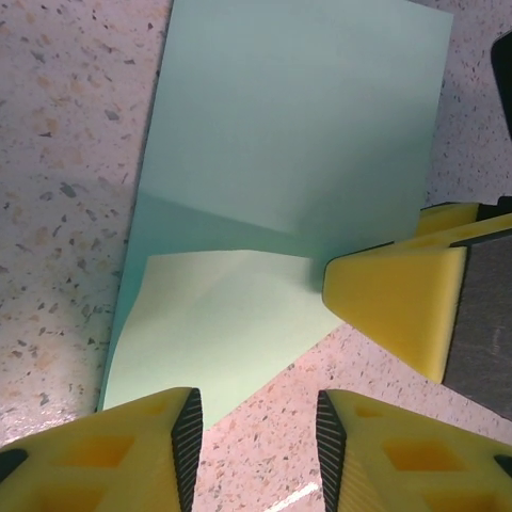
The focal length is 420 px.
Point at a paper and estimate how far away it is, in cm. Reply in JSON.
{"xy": [219, 320], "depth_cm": 15.3}
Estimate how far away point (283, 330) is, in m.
0.171
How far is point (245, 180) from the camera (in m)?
0.155
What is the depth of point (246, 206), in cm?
15.6
